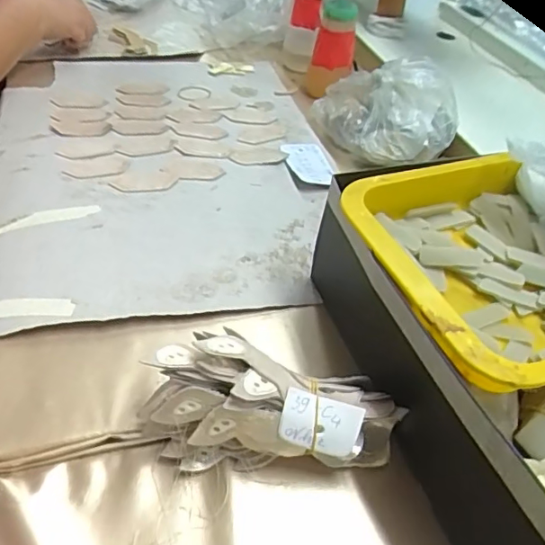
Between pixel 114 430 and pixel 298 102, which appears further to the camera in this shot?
pixel 298 102

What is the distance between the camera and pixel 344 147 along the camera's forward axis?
0.65 m

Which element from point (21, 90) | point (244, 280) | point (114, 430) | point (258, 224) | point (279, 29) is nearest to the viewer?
point (114, 430)

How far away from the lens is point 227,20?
0.82 metres

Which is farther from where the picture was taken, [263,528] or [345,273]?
[345,273]

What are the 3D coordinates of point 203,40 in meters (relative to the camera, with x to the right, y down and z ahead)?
(-0.105, -0.354, 0.834)

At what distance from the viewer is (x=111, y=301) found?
44.6 cm

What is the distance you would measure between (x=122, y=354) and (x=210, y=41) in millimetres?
579

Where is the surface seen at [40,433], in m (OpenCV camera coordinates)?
(-0.157, 0.109, 0.370)

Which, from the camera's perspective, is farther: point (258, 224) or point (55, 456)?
point (258, 224)

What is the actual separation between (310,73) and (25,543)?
653mm

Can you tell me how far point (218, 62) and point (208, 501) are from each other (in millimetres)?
632

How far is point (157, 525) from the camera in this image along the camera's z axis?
0.34m

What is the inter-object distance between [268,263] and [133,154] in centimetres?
23.1

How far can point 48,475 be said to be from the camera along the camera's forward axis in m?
0.36

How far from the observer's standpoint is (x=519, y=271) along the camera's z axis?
401 mm

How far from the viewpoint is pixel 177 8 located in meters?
0.94

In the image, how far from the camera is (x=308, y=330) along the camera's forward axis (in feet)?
1.52

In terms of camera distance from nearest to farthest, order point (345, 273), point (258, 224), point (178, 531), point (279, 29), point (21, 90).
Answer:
point (178, 531)
point (345, 273)
point (258, 224)
point (21, 90)
point (279, 29)

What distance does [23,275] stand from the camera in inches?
18.20

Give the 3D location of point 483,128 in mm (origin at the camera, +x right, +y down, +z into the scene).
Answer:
(306, -210, 792)

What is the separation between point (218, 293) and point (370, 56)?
1.809 ft

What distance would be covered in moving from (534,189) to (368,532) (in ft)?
0.98
